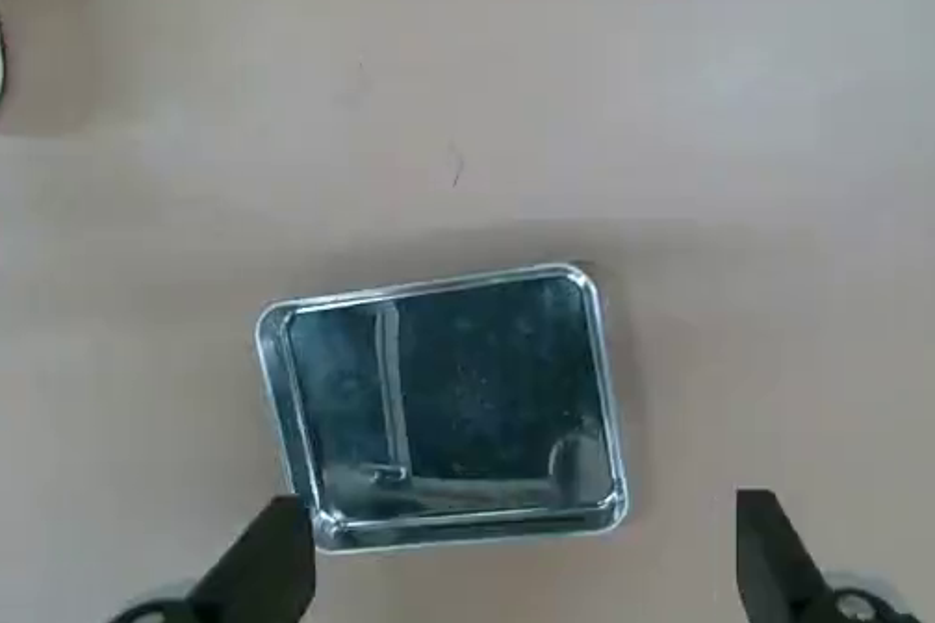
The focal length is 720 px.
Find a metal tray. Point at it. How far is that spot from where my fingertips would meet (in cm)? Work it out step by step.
Where the fingertips would meet: at (530, 495), depth ≈ 15.6 cm
Metal tray: at (446, 412), depth ≈ 55.0 cm
Ahead = object depth − fingertip depth = 55.0 − 15.6 = 39.4 cm
Right of the fingertips ≈ -8.6 cm
Down from the fingertips ≈ 7.5 cm
Straight-line distance = √(ahead² + right² + down²) = √(39.4² + (-8.6)² + 7.5²) = 41.0 cm
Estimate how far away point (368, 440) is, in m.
0.563
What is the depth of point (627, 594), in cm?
55.2
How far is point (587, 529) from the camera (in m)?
0.541
